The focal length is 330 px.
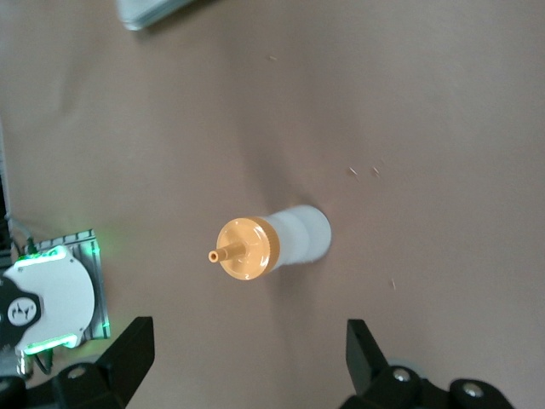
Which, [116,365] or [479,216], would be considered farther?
[479,216]

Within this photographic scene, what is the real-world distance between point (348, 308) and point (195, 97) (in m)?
0.369

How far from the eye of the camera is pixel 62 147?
0.630m

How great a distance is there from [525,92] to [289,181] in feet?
0.873

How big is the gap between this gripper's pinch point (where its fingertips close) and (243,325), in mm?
321

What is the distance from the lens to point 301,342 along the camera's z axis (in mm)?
427

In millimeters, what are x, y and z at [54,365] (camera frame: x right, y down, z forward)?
(-436, 315, 647)

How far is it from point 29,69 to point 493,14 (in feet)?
2.649

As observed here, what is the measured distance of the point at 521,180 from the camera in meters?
0.326

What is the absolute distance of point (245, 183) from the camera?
460 millimetres

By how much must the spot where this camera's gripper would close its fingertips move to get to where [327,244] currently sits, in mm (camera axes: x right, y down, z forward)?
(75, -12, 239)

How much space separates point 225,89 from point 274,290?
0.291 meters

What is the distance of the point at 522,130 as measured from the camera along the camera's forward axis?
32.5 centimetres

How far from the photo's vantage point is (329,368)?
0.412 metres

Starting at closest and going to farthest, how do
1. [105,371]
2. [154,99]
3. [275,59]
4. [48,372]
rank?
[105,371] → [275,59] → [154,99] → [48,372]

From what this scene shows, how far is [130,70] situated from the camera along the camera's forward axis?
55.1cm

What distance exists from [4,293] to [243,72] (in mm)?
479

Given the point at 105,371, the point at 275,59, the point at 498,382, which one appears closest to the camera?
the point at 105,371

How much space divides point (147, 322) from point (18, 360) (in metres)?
0.700

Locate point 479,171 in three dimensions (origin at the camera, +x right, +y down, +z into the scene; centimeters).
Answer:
(21.3, -3.6, 34.1)

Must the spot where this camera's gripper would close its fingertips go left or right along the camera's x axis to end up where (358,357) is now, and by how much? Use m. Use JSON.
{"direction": "right", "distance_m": 0.044}

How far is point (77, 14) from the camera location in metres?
0.606

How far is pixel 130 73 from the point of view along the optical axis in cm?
55.2

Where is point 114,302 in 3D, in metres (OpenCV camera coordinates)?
(-0.281, 0.169, 0.574)

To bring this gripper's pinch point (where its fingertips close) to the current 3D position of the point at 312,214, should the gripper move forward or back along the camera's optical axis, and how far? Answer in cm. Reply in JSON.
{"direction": "forward", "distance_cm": 23.1}

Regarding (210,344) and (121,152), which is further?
(121,152)

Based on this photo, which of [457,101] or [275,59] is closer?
[457,101]
